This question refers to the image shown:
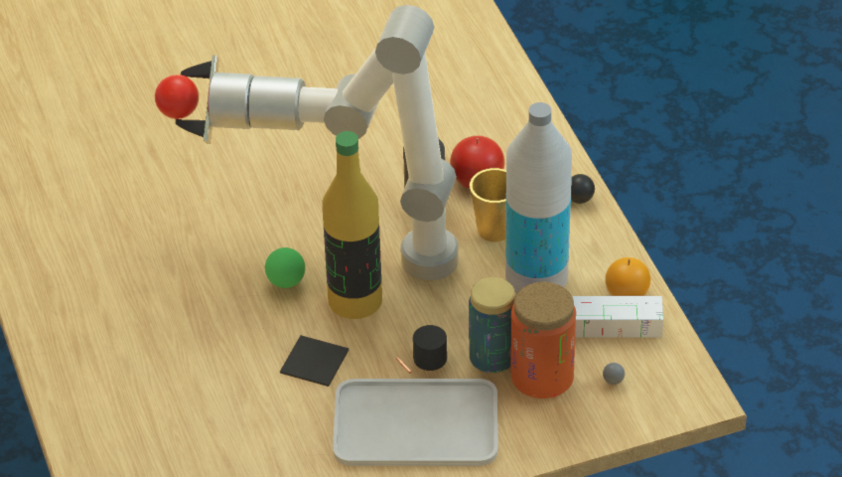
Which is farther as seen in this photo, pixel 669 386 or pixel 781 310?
pixel 781 310

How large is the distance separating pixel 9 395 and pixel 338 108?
140.1 cm

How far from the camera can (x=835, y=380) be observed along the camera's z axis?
177.93 inches

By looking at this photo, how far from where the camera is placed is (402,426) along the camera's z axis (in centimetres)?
331.0

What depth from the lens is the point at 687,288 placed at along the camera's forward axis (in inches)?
184.71

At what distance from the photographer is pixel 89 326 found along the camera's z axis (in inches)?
136.06

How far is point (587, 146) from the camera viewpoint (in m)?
4.98

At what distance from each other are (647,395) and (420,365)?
30.9 centimetres

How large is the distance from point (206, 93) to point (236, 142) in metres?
0.12

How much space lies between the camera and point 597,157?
495.6cm

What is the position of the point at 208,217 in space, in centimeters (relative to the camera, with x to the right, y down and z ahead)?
(-30.7, -3.1, 360.8)

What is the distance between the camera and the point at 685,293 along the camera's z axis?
4682mm

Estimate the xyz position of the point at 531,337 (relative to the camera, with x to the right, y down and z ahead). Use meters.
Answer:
(0.144, 0.129, 3.259)

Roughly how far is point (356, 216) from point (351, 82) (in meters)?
0.18

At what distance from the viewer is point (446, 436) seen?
129.75 inches

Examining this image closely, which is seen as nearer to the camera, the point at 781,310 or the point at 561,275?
the point at 561,275
